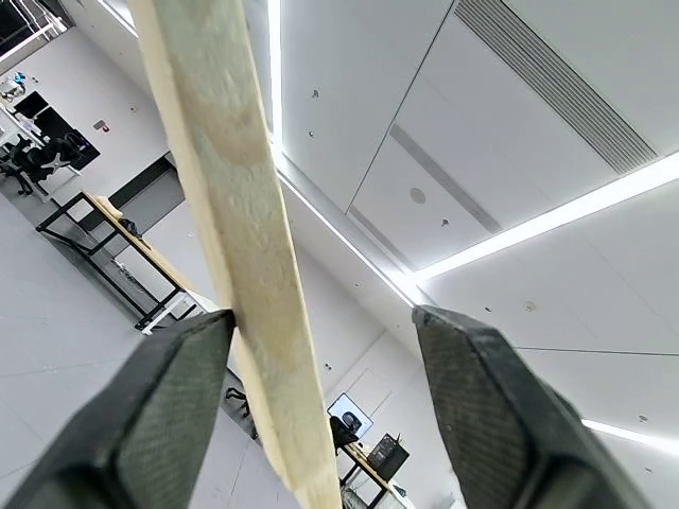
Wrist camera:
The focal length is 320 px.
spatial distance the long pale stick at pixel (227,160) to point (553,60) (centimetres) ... 170.5
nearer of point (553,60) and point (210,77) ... point (210,77)
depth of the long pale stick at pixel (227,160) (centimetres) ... 8.5
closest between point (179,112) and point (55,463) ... point (55,463)
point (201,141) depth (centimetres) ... 8.1
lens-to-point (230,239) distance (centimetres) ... 8.9
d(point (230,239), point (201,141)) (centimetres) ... 2.5
